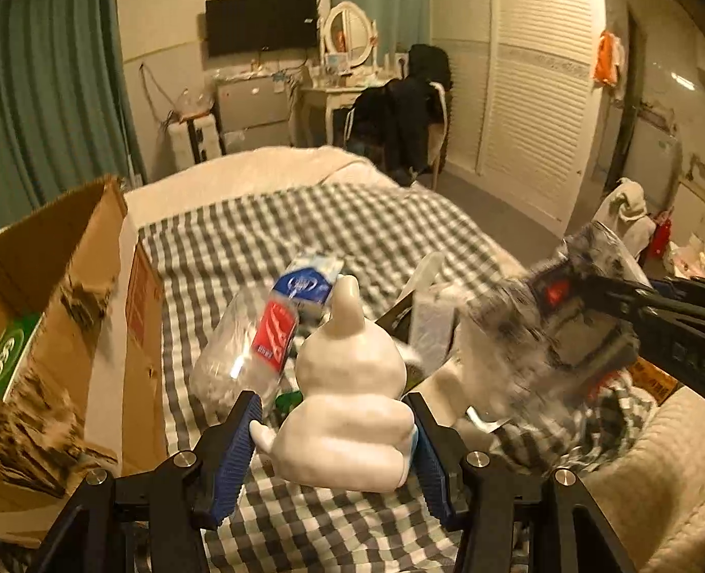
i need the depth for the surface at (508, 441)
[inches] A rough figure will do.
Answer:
It's roughly 8 in from the lens.
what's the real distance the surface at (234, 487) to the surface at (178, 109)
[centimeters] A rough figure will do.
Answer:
Close to 199 cm.
